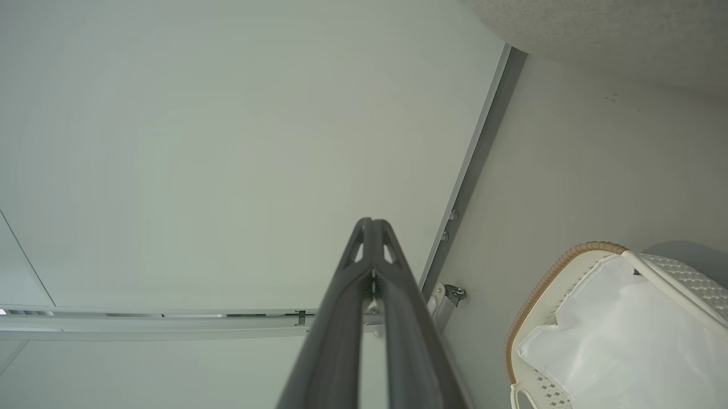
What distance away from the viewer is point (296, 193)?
2.397 feet

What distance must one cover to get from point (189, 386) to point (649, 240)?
98.4 centimetres

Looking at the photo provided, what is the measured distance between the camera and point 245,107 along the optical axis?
607 mm

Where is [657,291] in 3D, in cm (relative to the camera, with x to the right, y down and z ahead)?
(37.3, 11.3, 33.7)

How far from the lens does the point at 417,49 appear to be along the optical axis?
596mm

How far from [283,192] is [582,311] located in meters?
0.65

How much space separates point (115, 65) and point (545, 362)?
941 mm

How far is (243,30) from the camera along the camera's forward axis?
1.763 ft

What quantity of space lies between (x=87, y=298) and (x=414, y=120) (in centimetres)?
107.0

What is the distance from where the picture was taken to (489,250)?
2.444 feet

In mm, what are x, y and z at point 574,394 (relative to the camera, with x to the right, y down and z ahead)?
(322, 294, 411)

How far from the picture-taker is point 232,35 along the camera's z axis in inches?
21.20

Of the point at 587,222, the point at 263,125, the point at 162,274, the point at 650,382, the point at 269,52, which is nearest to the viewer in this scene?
the point at 650,382

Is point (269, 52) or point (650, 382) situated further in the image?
point (269, 52)

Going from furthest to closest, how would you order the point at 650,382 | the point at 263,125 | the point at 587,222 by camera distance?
1. the point at 263,125
2. the point at 587,222
3. the point at 650,382

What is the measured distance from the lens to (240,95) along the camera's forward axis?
593mm

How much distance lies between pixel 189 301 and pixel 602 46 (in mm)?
1076

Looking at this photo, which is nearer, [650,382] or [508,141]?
[650,382]

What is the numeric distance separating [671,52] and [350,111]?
0.54 m

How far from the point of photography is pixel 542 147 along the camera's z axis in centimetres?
59.4

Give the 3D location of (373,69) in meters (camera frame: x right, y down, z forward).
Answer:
(0.022, -0.292, 0.605)

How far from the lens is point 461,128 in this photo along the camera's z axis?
0.70 meters

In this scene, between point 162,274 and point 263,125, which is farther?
point 162,274
